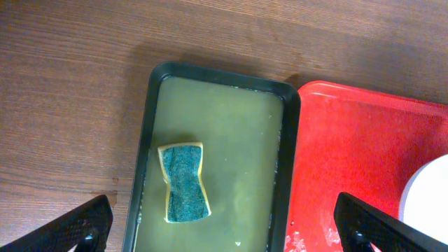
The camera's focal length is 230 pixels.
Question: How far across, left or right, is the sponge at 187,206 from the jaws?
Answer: Left by 4.4cm.

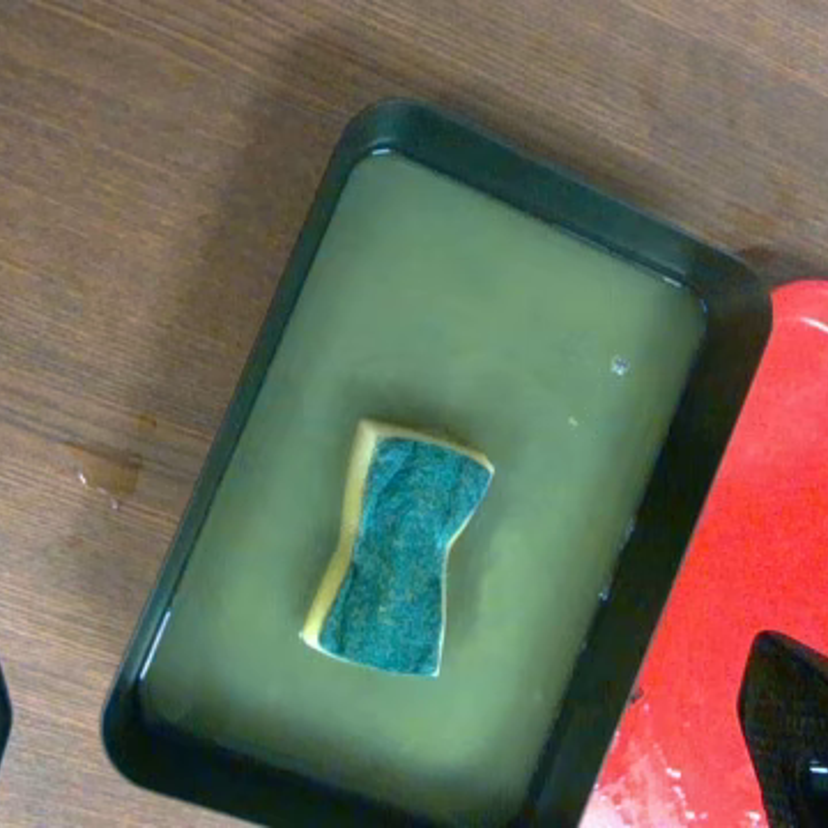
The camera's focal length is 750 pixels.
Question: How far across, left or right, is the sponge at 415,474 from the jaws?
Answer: Right by 1.4cm.

